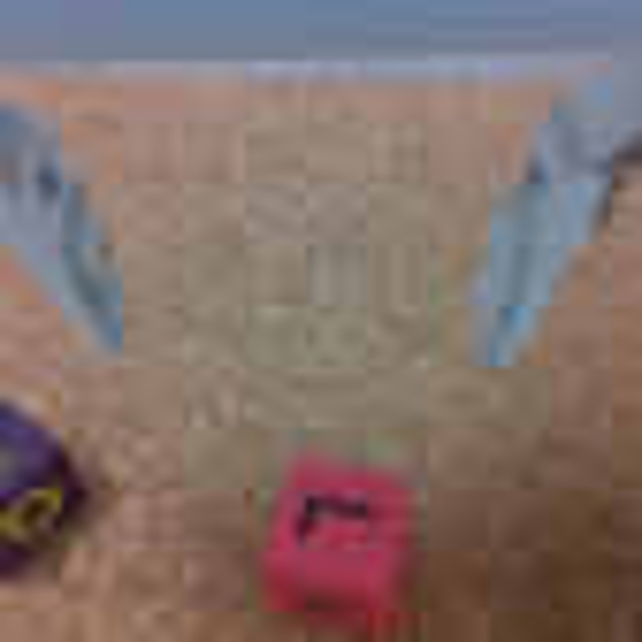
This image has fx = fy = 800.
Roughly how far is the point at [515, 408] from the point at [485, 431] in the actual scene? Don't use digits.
fourteen millimetres
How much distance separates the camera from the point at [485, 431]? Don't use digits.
two hundred seventy-one millimetres
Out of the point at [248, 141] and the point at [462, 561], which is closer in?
the point at [462, 561]
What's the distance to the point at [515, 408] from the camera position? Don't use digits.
two hundred seventy-six millimetres
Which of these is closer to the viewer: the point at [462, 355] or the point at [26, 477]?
the point at [26, 477]
